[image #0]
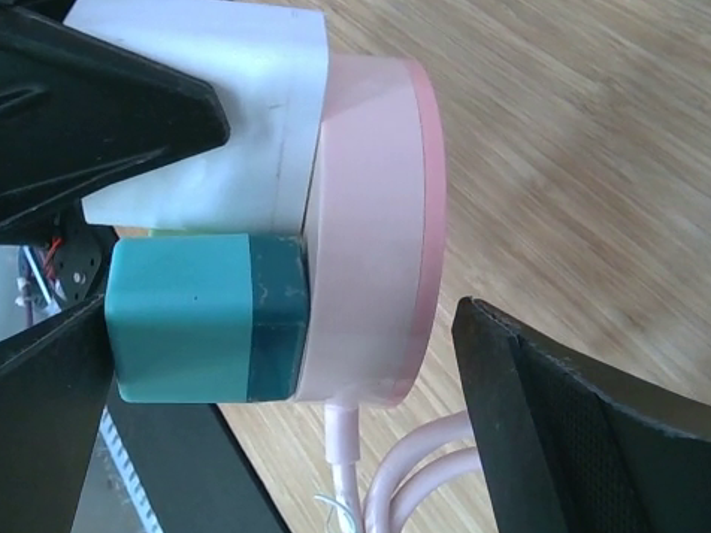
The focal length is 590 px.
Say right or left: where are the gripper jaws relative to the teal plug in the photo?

Right

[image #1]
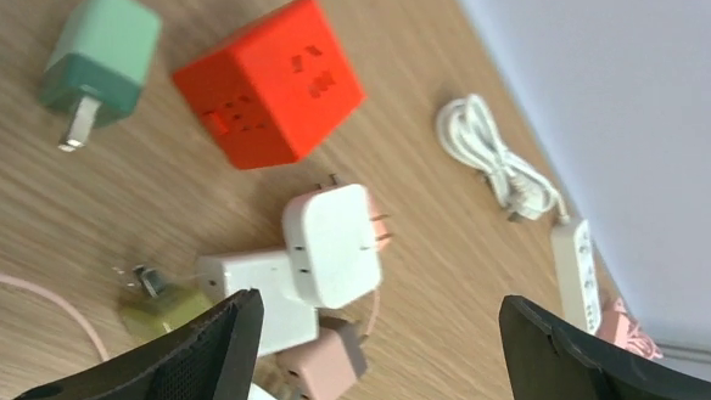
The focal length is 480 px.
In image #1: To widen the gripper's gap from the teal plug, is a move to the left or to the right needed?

Right

